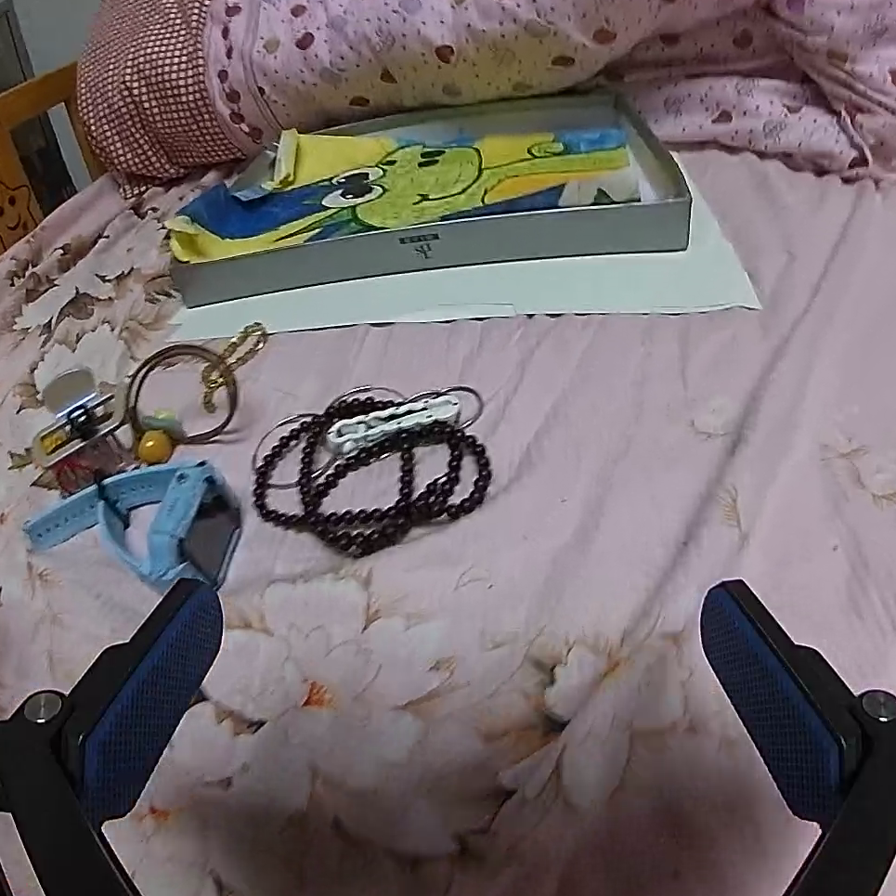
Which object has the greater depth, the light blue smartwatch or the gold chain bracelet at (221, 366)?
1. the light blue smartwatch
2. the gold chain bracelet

2.

